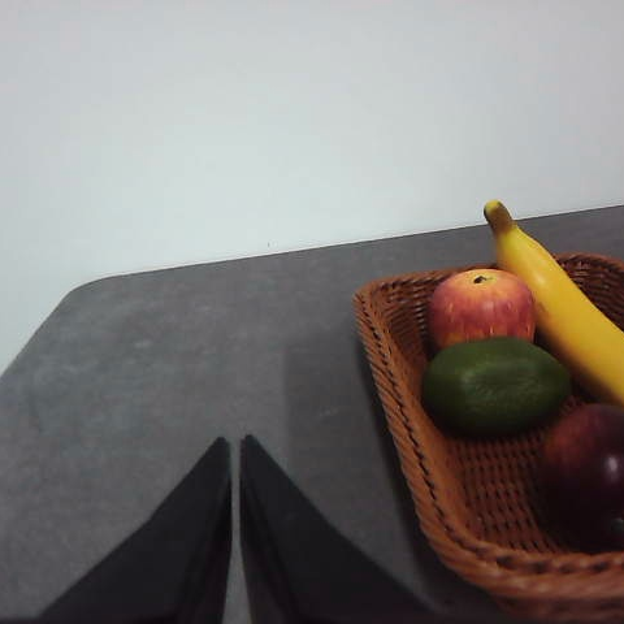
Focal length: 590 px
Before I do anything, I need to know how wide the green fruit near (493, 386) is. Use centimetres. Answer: roughly 5.7 cm
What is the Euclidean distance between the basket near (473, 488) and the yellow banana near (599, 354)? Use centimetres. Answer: roughly 11.7 cm
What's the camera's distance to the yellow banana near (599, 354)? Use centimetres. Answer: roughly 35.5 cm
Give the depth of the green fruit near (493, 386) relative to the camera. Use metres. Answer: roughly 0.333 m
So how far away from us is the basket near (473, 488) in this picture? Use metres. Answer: roughly 0.323 m
